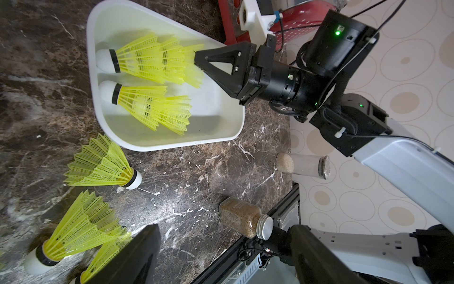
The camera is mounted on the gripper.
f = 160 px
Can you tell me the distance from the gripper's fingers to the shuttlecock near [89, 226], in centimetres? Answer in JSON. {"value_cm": 16.2}
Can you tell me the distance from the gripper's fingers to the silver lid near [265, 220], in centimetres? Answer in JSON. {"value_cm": 24.3}
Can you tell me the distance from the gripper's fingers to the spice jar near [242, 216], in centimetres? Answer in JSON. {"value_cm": 24.8}
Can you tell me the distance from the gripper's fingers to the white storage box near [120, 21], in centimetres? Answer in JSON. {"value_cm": 24.2}
